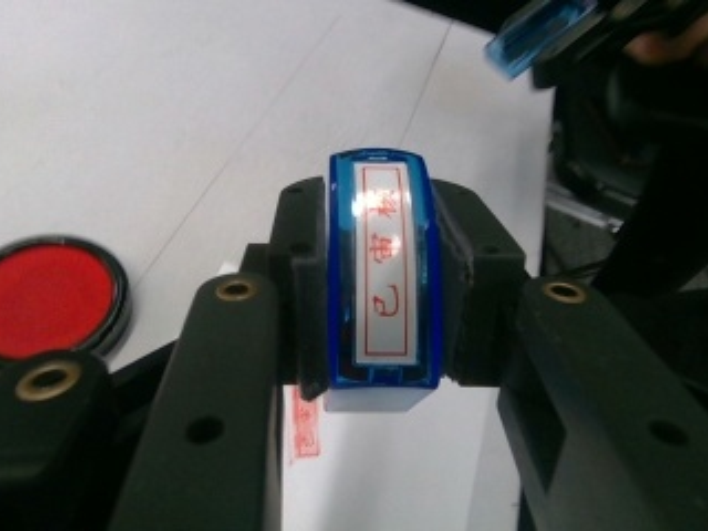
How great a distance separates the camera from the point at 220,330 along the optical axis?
0.069m

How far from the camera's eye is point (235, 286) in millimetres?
81

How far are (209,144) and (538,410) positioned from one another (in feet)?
0.862

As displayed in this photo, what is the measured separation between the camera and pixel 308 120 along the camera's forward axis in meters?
0.327

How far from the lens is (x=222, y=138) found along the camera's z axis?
298mm

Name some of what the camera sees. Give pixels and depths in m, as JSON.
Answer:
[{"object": "blue stamp", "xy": [383, 275], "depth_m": 0.094}]

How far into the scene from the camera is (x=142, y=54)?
32.7cm

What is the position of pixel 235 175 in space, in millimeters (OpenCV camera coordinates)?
(-70, -53, 283)

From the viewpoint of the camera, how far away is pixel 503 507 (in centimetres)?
20.9

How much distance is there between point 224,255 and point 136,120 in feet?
0.373

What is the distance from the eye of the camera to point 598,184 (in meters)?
0.757

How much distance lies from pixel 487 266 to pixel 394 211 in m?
0.024

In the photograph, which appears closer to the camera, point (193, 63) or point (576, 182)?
point (193, 63)

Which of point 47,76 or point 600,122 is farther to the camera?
point 600,122

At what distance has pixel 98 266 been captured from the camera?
21.5 cm

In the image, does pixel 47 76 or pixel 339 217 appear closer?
pixel 339 217

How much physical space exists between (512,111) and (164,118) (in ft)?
0.869

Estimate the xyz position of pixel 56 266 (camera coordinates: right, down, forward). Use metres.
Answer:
(-0.134, 0.000, 0.211)
